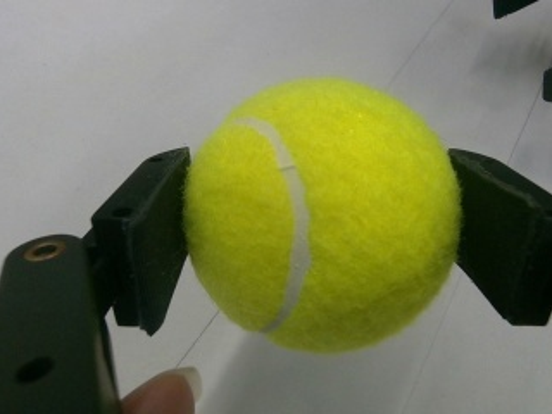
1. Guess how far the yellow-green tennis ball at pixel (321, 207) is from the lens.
About 8.1 centimeters from the camera.
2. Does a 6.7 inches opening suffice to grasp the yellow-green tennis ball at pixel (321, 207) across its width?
yep
